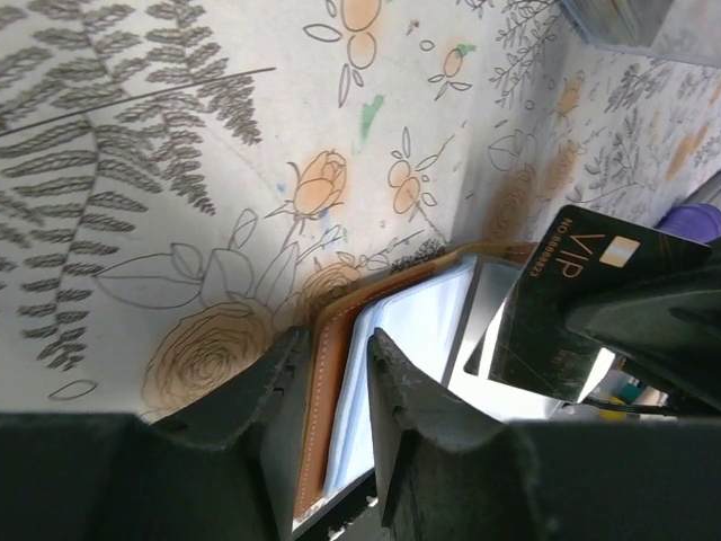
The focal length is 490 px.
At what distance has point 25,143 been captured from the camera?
3.09 inches

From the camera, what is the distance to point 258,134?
110 mm

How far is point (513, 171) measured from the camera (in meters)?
0.20

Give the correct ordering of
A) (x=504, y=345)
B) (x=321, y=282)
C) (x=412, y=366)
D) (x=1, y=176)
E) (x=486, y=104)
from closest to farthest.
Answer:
1. (x=1, y=176)
2. (x=412, y=366)
3. (x=321, y=282)
4. (x=486, y=104)
5. (x=504, y=345)

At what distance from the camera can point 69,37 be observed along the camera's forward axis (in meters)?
0.08

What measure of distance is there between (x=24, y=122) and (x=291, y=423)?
0.07m

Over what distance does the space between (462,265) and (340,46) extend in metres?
0.11

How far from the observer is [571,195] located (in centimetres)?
26.4

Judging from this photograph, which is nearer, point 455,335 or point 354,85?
point 354,85

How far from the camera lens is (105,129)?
0.09 meters

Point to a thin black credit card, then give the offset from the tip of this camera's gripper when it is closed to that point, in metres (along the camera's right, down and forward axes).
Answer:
(562, 300), offset (0.084, -0.009, 0.035)

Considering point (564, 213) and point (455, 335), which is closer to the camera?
point (564, 213)

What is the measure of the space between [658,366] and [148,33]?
0.637 feet

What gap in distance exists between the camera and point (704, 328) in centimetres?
16.9

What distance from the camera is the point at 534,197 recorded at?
0.23 metres

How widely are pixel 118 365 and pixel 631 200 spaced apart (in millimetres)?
350

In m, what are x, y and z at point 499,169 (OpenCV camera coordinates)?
(0.055, -0.040, 0.196)

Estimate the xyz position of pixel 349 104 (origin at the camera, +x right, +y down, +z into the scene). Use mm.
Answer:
(-3, -43, 126)
